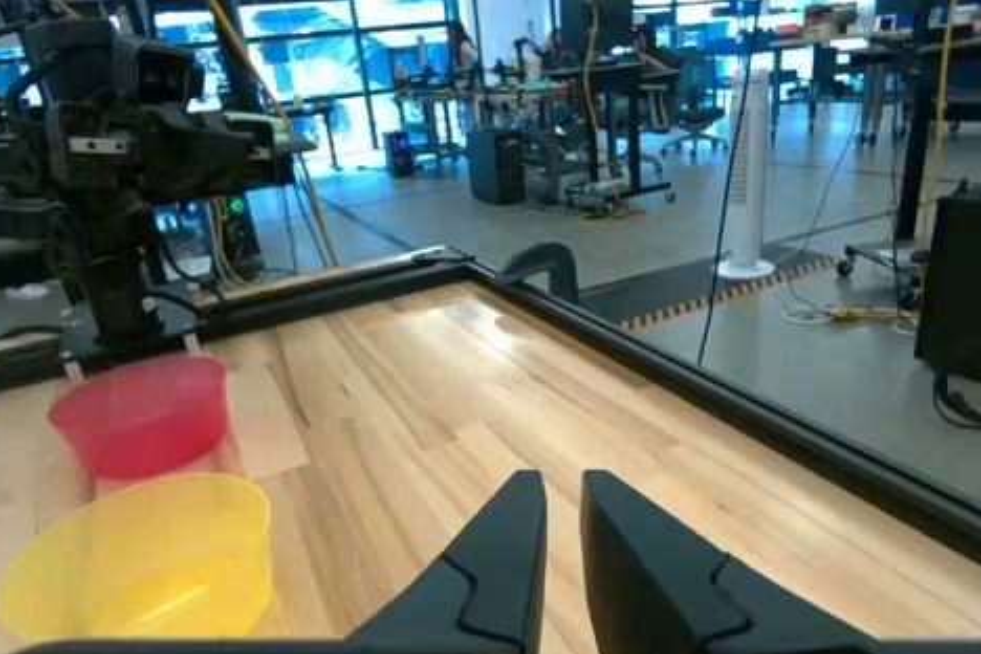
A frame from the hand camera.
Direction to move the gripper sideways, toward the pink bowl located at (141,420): left.
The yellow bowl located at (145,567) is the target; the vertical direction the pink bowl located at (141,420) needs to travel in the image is down.
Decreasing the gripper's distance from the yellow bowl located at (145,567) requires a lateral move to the left.
